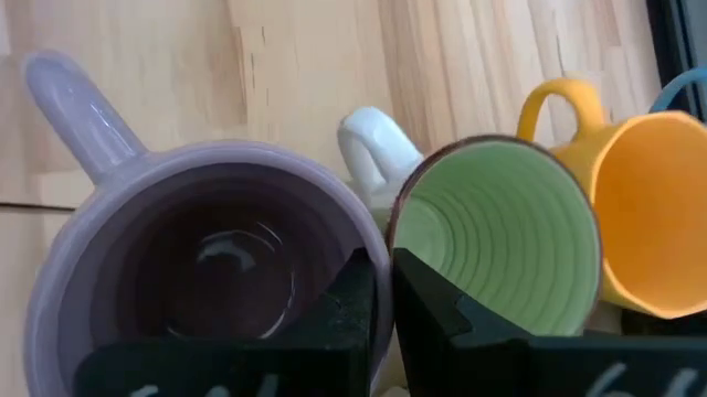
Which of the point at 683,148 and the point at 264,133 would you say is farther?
the point at 264,133

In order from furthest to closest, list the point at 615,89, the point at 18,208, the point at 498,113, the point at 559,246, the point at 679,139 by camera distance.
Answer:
the point at 615,89 > the point at 498,113 > the point at 18,208 > the point at 679,139 > the point at 559,246

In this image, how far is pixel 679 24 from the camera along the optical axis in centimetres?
33.1

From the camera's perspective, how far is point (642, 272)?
186mm

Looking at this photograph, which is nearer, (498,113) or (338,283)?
(338,283)

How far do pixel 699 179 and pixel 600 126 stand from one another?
0.059m

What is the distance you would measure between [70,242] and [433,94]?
0.265m

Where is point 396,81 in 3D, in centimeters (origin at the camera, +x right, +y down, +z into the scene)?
(3.6, -9.7, 28.6)

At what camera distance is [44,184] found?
228 mm

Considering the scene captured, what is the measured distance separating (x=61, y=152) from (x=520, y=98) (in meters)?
0.351

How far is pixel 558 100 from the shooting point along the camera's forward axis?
0.319m

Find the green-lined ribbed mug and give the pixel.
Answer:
[497, 233]

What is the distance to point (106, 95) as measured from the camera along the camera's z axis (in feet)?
0.785

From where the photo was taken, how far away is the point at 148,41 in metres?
0.249

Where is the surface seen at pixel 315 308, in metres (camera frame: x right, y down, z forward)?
(-0.007, 0.020, 0.069)

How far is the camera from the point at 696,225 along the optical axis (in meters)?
0.178

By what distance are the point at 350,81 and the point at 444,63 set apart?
0.083 metres

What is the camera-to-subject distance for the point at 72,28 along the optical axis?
9.42 inches
